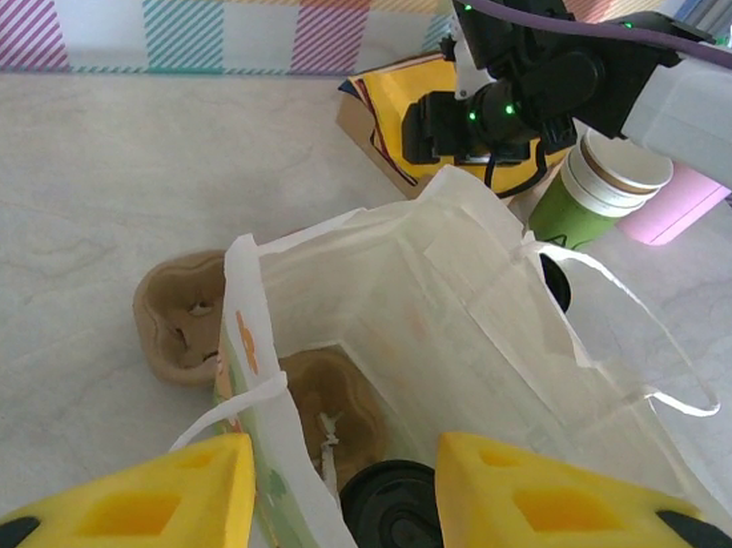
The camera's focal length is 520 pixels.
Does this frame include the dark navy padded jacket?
No.
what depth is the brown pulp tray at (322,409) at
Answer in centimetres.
The depth is 42.5 cm.
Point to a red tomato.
No red tomato in view, so I can't say.
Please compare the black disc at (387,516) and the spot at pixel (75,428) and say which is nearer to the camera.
The black disc at (387,516) is the nearer one.
